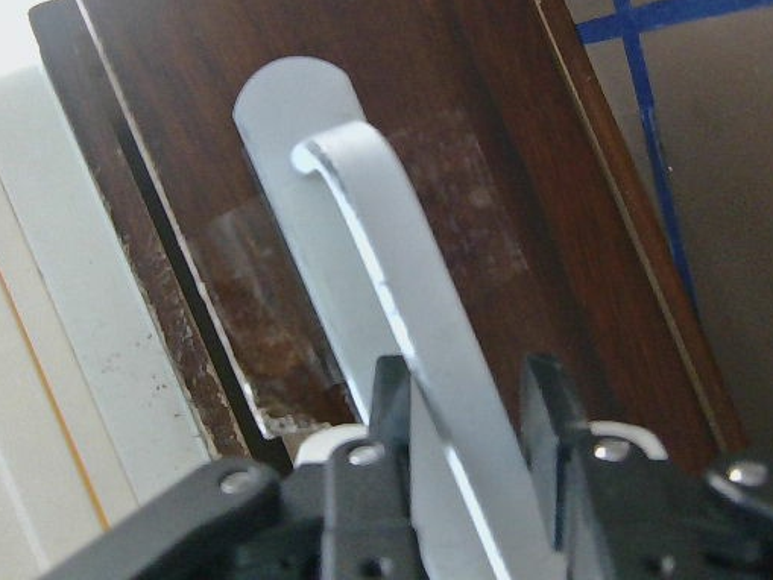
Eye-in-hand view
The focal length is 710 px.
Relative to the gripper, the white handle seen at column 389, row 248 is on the left.
